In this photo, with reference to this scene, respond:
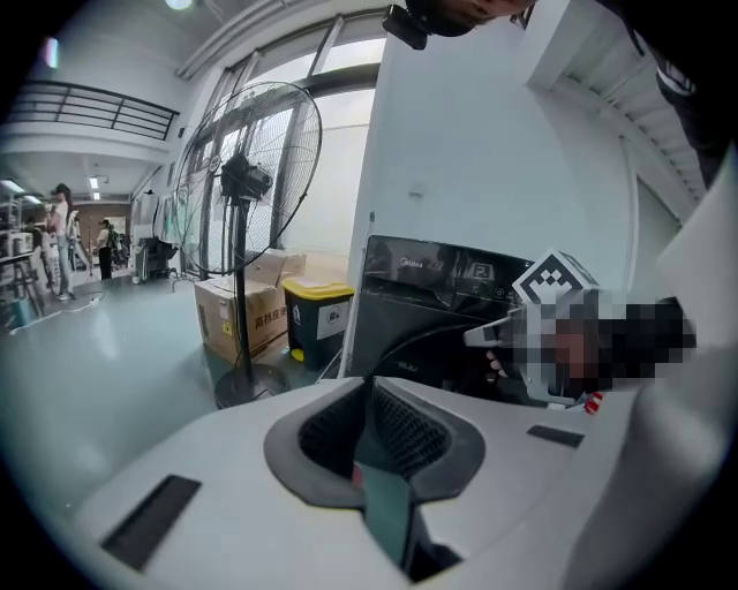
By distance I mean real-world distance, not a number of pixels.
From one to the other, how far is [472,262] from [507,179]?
1.088 metres

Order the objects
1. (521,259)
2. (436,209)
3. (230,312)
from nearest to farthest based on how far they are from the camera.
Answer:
1. (521,259)
2. (230,312)
3. (436,209)

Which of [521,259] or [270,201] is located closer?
[521,259]

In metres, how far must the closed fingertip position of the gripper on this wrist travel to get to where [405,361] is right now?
0.329

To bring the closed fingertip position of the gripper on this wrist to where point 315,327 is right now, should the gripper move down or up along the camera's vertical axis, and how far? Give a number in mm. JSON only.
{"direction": "down", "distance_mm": 168}

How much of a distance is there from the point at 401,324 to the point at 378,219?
0.916 metres

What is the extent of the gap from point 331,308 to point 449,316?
797 mm

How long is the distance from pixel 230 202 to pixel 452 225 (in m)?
1.174

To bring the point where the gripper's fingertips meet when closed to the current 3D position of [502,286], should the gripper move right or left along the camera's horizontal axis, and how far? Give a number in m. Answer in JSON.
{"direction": "right", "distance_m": 0.262}

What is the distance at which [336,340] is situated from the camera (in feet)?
3.757

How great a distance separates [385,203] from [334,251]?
71.4 cm

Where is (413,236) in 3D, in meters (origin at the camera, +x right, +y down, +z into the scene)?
(0.282, -0.350, 1.079)

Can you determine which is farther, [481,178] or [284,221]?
[284,221]

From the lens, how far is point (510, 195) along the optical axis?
2.803ft

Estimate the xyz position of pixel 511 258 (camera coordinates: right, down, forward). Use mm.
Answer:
(286, -65, 293)

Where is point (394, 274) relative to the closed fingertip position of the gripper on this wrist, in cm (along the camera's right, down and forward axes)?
(4.7, -8.9, 26.6)

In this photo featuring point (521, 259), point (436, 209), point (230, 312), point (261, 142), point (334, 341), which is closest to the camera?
point (521, 259)

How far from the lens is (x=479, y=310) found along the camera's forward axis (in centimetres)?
32.8

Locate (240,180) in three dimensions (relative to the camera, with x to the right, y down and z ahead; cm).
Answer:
(-49.4, -42.4, 50.9)

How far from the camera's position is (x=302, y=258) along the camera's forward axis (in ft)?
4.627

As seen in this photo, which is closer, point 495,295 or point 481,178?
point 495,295

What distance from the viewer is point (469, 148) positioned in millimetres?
857

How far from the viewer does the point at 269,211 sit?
170.0 centimetres

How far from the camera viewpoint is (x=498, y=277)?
1.002 feet

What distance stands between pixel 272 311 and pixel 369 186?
3.663 ft

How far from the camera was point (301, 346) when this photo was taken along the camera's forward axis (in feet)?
3.608

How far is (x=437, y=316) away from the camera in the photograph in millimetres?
360
